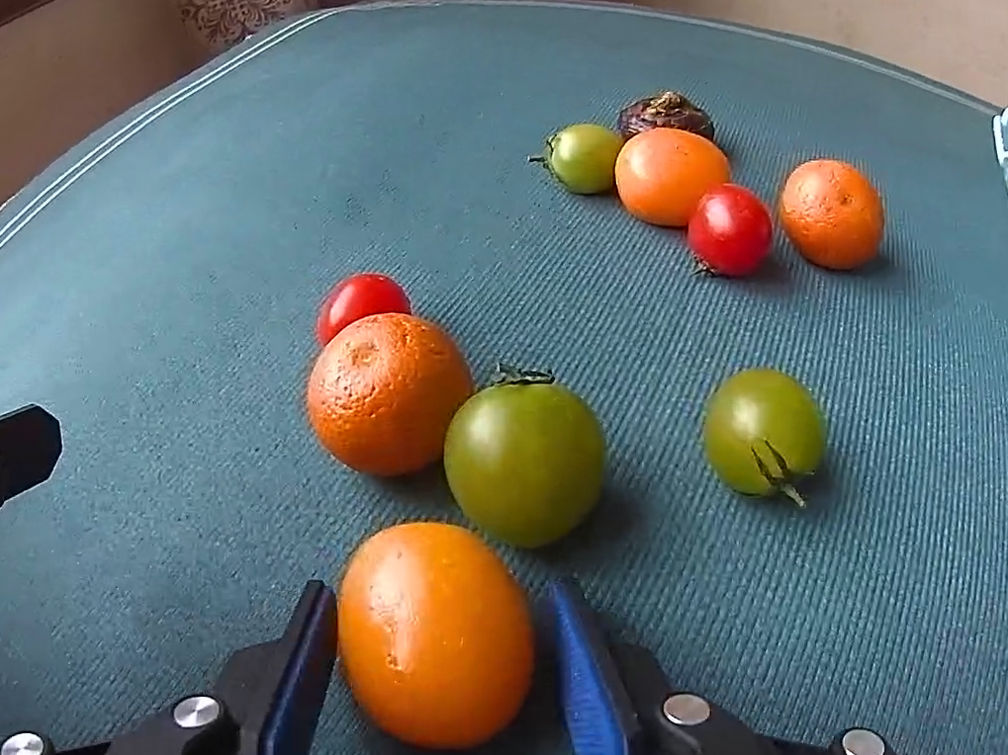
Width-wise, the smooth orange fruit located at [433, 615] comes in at 3 cm.
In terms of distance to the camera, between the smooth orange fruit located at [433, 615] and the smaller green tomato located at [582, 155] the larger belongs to the smaller green tomato.
